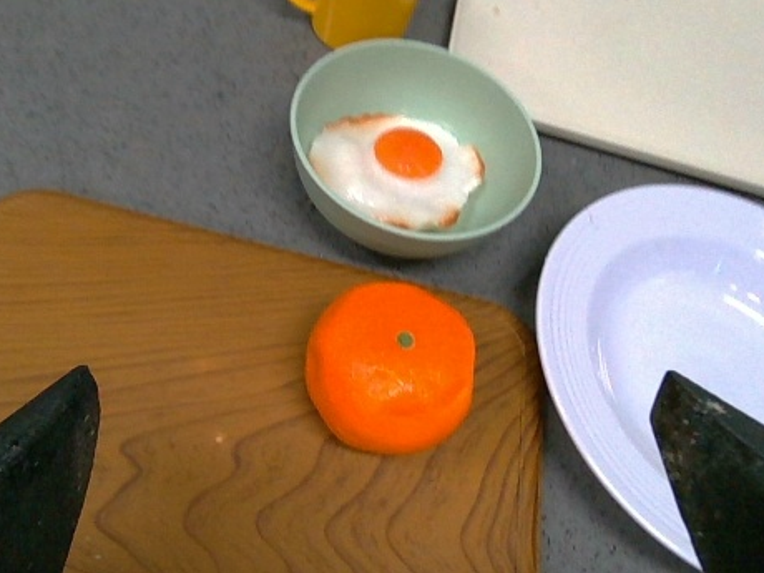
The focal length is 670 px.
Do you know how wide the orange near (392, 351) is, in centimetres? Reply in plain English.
The orange near (392, 351) measures 7.0 centimetres across.
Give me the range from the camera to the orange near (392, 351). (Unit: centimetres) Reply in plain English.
The estimated depth of the orange near (392, 351) from the camera is 26.5 centimetres.
